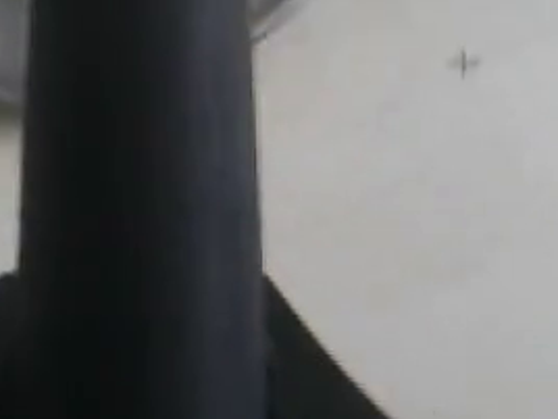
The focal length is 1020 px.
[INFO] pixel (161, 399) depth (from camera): 8 cm
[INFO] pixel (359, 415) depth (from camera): 9 cm
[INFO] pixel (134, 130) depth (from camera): 8 cm
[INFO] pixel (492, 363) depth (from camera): 29 cm
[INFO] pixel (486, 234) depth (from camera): 30 cm
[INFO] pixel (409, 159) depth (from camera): 30 cm
